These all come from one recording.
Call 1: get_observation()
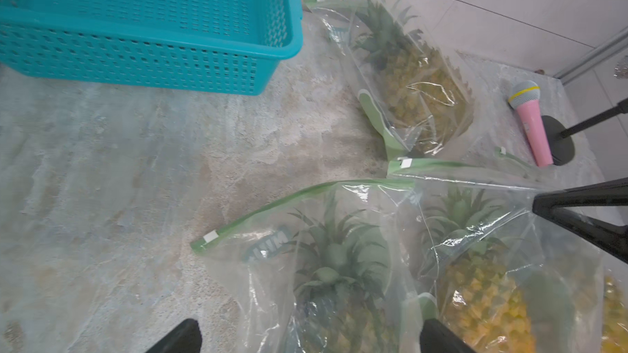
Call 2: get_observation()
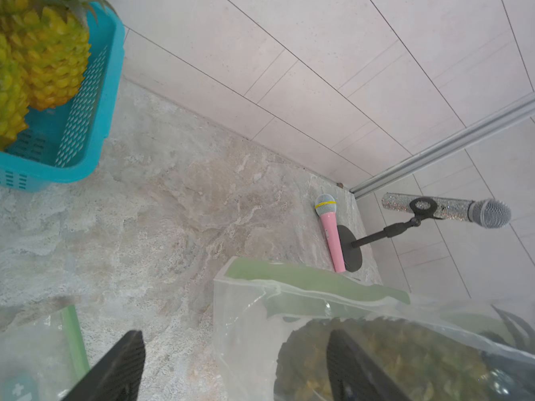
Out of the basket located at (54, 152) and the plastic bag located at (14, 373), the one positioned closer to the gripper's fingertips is the plastic bag.
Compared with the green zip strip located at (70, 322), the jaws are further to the right in the image.
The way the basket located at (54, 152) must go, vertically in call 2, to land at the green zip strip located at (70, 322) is down.
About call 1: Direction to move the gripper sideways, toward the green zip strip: left.
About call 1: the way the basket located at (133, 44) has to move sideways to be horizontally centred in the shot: right.
